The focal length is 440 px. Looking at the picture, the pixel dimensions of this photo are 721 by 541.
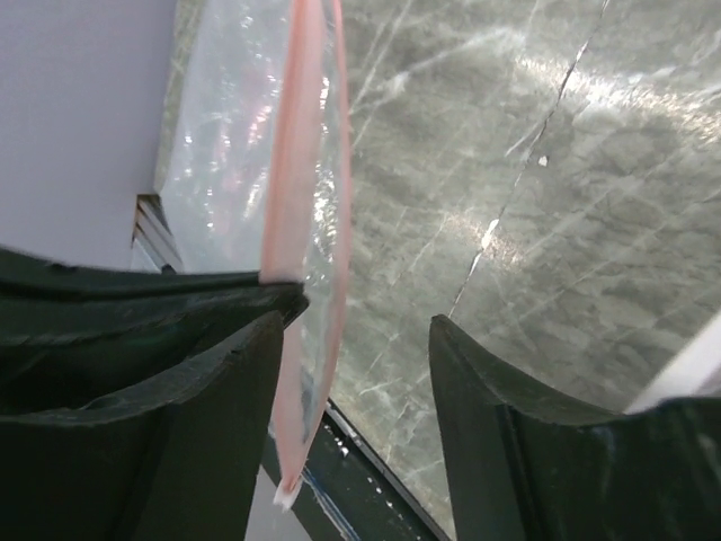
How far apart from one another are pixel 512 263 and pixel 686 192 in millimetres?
92

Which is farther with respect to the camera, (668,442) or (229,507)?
(229,507)

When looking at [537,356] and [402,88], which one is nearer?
[537,356]

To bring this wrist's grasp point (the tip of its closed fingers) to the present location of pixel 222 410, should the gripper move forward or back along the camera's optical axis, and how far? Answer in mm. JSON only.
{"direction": "back", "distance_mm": 58}

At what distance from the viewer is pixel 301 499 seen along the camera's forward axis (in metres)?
0.427

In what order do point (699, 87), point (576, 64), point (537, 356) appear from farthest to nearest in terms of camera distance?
point (537, 356), point (576, 64), point (699, 87)

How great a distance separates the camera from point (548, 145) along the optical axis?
240mm

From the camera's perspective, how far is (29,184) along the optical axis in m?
0.561

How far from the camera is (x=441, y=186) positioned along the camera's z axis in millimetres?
291

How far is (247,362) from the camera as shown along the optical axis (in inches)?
4.26

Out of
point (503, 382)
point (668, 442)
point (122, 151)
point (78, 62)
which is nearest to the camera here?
point (668, 442)

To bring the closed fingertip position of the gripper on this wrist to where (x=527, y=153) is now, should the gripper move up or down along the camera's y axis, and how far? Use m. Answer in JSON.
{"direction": "up", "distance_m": 0.083}

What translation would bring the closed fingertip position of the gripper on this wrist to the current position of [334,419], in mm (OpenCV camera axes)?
(-26, 116, 243)

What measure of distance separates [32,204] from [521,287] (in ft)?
2.050

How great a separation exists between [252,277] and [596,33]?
0.204 m

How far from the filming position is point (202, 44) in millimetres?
495

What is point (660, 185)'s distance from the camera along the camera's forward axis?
20.5 centimetres

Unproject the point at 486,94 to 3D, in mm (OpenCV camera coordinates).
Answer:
(70, -104, 263)

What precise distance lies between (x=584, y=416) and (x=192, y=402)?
0.063m

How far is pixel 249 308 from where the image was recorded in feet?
0.527

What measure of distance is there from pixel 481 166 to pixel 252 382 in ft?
0.673

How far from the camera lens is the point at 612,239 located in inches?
8.72

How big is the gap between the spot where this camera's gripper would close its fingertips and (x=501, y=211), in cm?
15.0

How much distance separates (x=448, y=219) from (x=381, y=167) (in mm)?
71

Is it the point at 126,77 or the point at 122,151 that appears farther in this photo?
the point at 122,151

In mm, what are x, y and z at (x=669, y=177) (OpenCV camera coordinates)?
(139, -42, 202)

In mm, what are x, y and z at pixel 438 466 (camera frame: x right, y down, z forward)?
(49, 141, 313)
